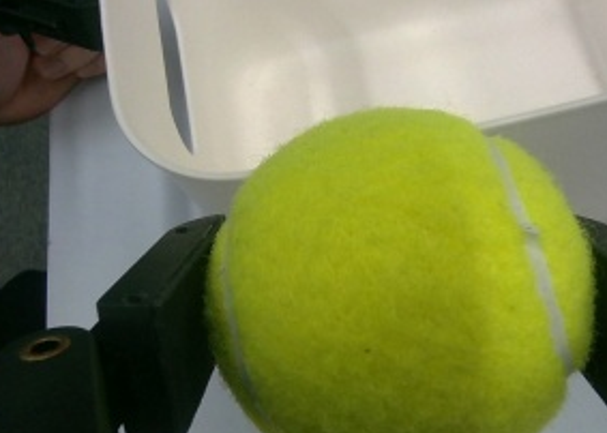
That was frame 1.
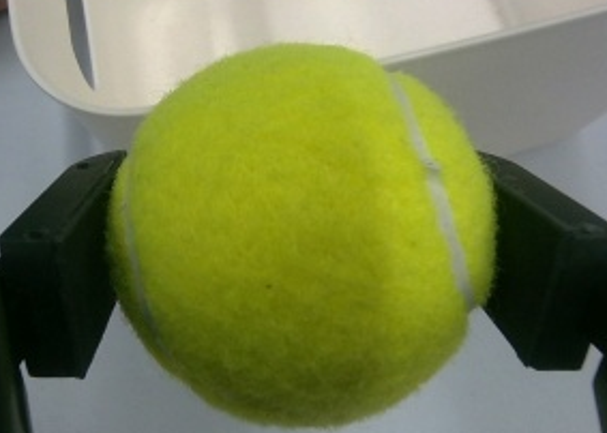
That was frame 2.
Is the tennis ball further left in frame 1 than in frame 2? No
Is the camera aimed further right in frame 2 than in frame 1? Yes
